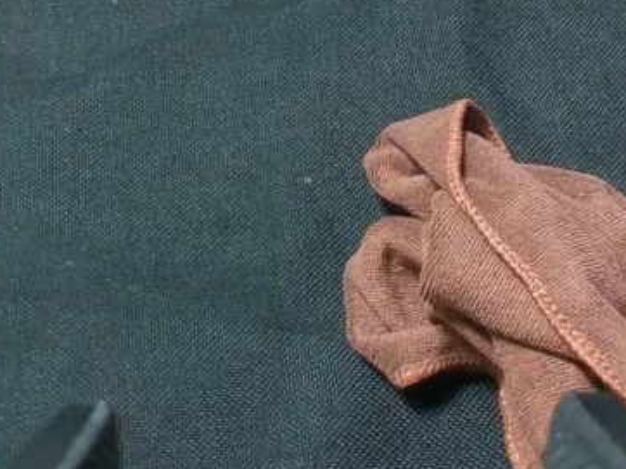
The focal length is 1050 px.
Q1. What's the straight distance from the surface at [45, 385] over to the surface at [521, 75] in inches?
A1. 8.8

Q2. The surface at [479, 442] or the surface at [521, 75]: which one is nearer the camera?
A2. surface at [479, 442]

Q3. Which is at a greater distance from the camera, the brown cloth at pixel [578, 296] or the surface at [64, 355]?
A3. surface at [64, 355]

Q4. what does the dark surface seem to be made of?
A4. woven fabric

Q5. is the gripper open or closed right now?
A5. open

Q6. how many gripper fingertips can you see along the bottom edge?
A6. two

